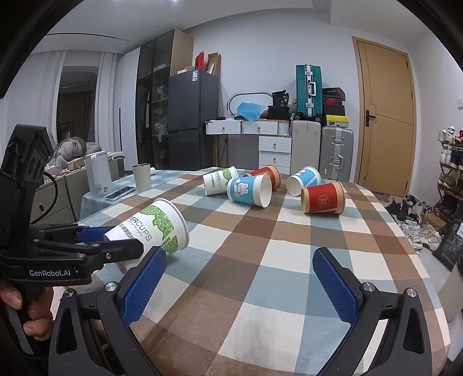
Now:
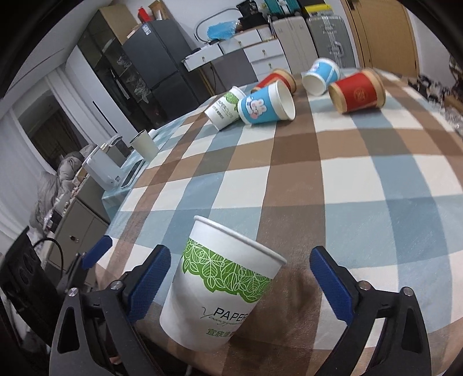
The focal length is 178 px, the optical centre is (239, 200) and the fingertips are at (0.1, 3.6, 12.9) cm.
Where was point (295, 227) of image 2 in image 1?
[231, 271]
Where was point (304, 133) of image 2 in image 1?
[268, 219]
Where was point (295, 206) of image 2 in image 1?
[238, 260]
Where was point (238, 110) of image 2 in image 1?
[228, 185]
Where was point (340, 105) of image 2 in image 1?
[305, 205]
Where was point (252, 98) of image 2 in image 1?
[241, 180]
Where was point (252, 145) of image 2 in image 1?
[226, 214]
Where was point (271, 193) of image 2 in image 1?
[224, 248]
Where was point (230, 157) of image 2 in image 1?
[206, 216]
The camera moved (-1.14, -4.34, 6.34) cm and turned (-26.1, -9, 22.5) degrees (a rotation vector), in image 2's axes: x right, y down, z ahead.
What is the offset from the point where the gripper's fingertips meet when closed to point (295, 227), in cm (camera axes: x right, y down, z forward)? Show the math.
Same point in image 1: (231, 271)
Lens distortion: too large to triangulate
Depth by eye ≈ 15.8 cm
Right of the camera ≈ 5.2 cm
Down from the camera ≈ 2.5 cm
From the fingertips = (right, down, depth) - fingertips = (5.2, 2.5, 15.8) - (0.1, 3.6, 12.9) = (5.1, -1.1, 2.9) cm
Between the fingers? no
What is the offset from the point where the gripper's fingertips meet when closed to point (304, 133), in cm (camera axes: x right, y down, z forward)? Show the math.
Same point in image 1: (268, 219)
Lens distortion: too large to triangulate
Depth by eye ≈ 23.9 cm
Right of the camera ≈ 9.8 cm
Down from the camera ≈ -9.9 cm
From the fingertips = (right, down, depth) - fingertips = (9.8, -9.9, 23.9) - (0.1, 3.6, 12.9) = (9.7, -13.5, 11.0) cm
Between the fingers? no
